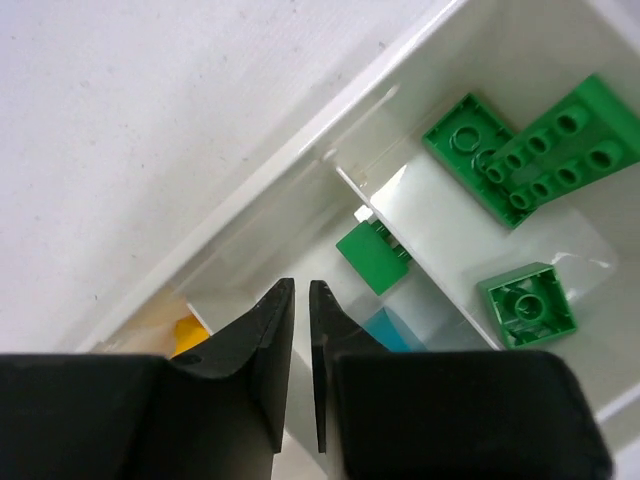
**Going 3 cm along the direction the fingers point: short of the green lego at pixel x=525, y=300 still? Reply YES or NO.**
NO

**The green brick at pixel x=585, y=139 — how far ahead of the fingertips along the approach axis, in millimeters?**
28

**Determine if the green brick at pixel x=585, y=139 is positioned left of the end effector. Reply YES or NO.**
NO

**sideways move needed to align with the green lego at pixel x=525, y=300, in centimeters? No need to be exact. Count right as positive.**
10

